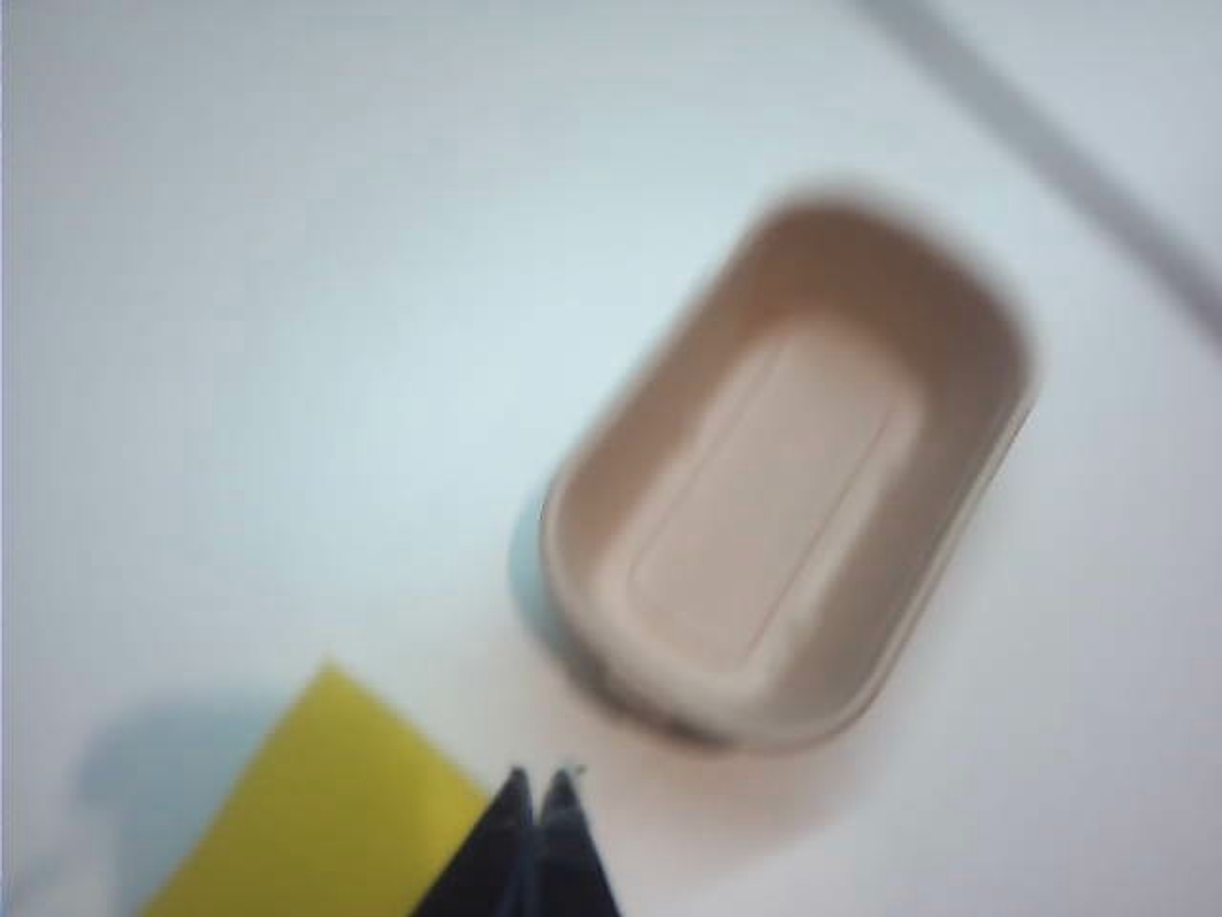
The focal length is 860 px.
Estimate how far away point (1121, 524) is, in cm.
34.6
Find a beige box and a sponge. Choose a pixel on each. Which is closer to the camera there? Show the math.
Beige box: at (795, 469), depth ≈ 32.9 cm
Sponge: at (317, 820), depth ≈ 23.7 cm
Compare the depths: 23.7 < 32.9
Closer: sponge
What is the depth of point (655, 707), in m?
0.291
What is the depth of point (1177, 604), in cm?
33.7
